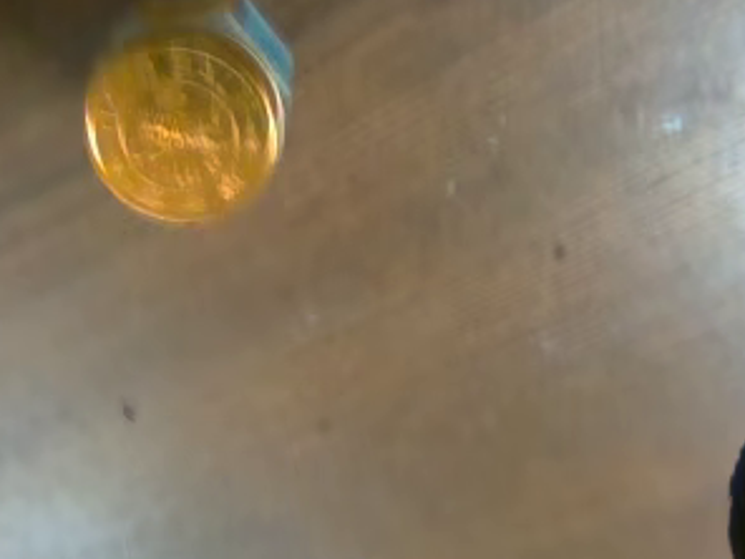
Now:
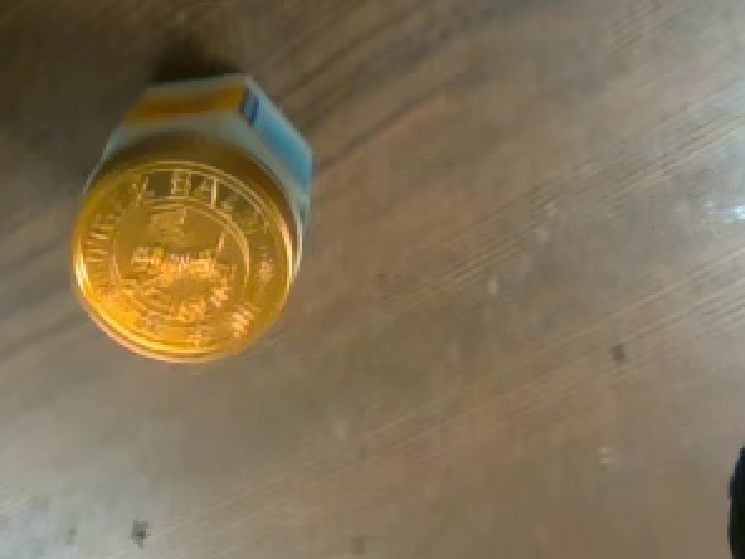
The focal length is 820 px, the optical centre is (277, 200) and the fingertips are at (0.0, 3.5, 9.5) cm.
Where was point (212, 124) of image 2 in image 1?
[208, 22]
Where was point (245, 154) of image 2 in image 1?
[236, 46]
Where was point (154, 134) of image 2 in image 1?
[156, 29]
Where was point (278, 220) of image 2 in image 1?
[263, 103]
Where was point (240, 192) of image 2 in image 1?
[232, 73]
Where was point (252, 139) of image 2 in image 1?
[243, 36]
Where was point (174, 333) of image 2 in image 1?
[171, 201]
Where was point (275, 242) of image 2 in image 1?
[261, 122]
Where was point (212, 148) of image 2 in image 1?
[208, 37]
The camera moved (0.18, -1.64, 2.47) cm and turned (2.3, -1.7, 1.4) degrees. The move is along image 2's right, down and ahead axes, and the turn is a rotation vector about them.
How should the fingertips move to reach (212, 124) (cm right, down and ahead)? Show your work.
Same point in image 1: (208, 22)
Lens distortion: small
Without the rotation = (208, 22) rotated by (-2.3, 1.7, -1.4) degrees = (229, 58)
Shift in y = 58 - 124 = -66 px
Pixels from centre = 58 - 200 = -142 px
Depth = (focal length * move down - pixels from centre * move ahead) / shift = (820 * (-1.64) - (-142) * 2.47) / (-66) = (-1344.8 - (-350.74)) / (-66) = -994.06 / (-66) = 15.1 cm
Right of the camera = (x - centre x) * depth / focal length = (212 - 277) * 15.1 / 820 = -1.2 cm
Down from the camera = (y - centre y) * depth / focal length = (124 - 200) * 15.1 / 820 = -1.4 cm
Offset = (right, down, depth) - fingertips = (-1.2, -1.4, 15.1) - (0.0, 3.5, 9.5) = (-1.2, -4.9, 5.6) cm
If I closed now, would that point be between the fingertips? no
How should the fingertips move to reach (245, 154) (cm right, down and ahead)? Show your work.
Same point in image 1: (236, 46)
Lens distortion: small
Without the rotation = (236, 46) rotated by (-2.3, 1.7, -1.4) degrees = (257, 81)
Shift in y = 81 - 154 = -73 px
Pixels from centre = 81 - 200 = -119 px
Depth = (focal length * move down - pixels from centre * move ahead) / shift = (820 * (-1.64) - (-119) * 2.47) / (-73) = (-1344.8 - (-293.93)) / (-73) = -1050.87 / (-73) = 14.4 cm
Right of the camera = (x - centre x) * depth / focal length = (245 - 277) * 14.4 / 820 = -0.6 cm
Down from the camera = (y - centre y) * depth / focal length = (154 - 200) * 14.4 / 820 = -0.8 cm
Offset = (right, down, depth) - fingertips = (-0.6, -0.8, 14.4) - (0.0, 3.5, 9.5) = (-0.6, -4.3, 4.9) cm
If I closed now, would that point be between the fingertips? no
